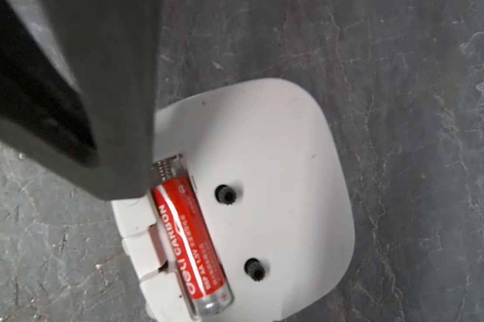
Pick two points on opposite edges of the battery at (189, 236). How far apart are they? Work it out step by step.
Actual span ≈ 1.6 cm
Endpoints: (169, 244), (207, 230)
Apparent span = √((207 - 169)² + (244 - 230)²) = 40 px
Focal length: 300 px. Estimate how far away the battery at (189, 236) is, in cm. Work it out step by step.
Distance = focal length · actual span / apparent span = 300 · 1.6 / 40 = 12.0 cm
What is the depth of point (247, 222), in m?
0.122
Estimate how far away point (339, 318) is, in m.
0.169
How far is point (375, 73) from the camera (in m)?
0.164
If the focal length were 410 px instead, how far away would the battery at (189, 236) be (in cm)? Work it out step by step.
Distance = focal length · actual span / apparent span = 410 · 1.6 / 40 = 16.4 cm
